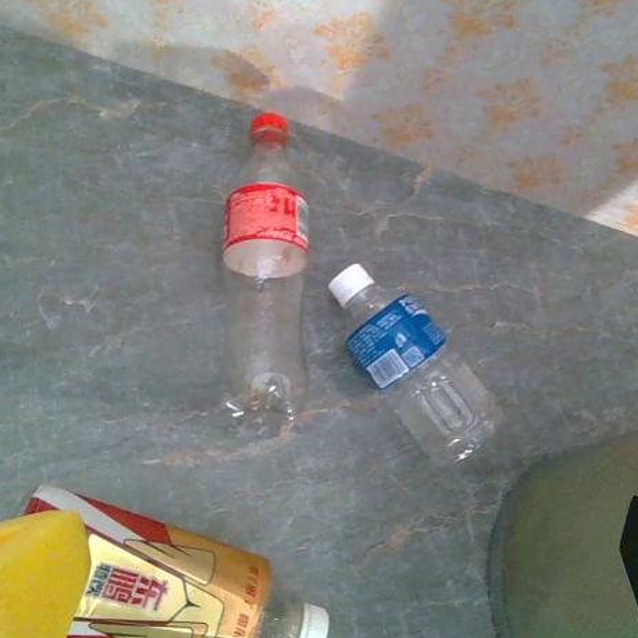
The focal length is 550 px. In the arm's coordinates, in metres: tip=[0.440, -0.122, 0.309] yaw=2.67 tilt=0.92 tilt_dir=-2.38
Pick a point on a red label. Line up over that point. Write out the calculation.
Red label: at (262, 210)
Where the gripper would land: (188, 543)
Error right in the picture ≈ 0.027 m
Error up in the picture ≈ 0.216 m
Picture right, in the arm's axes = (cos(yaw), sin(yaw)) = (cos(2.67), sin(2.67)) = (-0.891, 0.454)
Picture up, in the arm's axes = (-sin(yaw), cos(yaw)) = (-0.454, -0.891)
Move = error right × picture right + error up × picture up = 0.027 × (-0.891, 0.454) + 0.216 × (-0.454, -0.891) = (-0.122, -0.180) m
New position = tip + move = (0.440, -0.122) + (-0.122, -0.180) = (0.318, -0.302) m
Length of the move = √((-0.122)² + (-0.180)²) = 0.217 m
Lined up before moving (within 0.02 m)? 0.217 ≥ 0.02, so no
